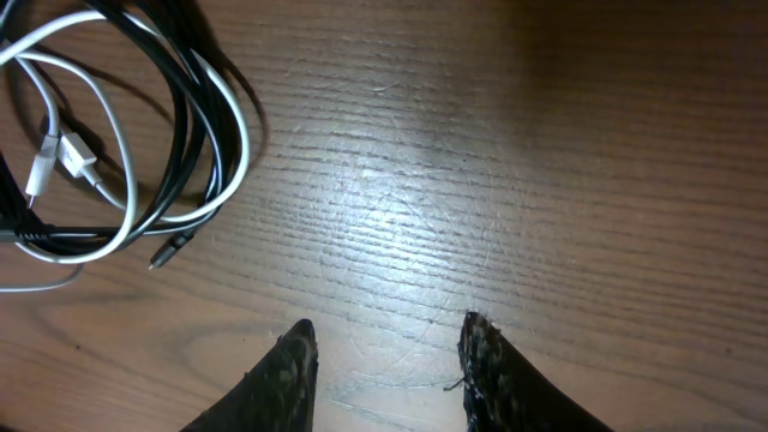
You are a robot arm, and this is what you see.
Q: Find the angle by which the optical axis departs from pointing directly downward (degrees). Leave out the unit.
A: 30
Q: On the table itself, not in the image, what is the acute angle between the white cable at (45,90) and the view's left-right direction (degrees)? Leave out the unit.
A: 89
